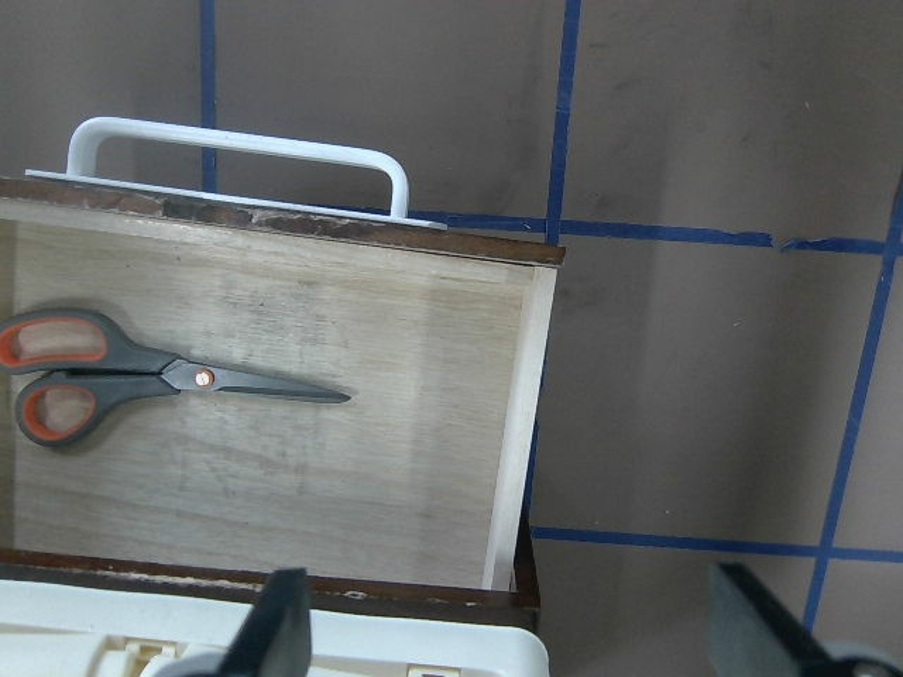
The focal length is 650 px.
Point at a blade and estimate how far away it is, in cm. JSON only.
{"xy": [184, 374], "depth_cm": 35.3}
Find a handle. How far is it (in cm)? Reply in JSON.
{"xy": [64, 337], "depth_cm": 35.0}
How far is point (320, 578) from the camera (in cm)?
30.5
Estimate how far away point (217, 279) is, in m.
0.35
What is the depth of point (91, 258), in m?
0.35
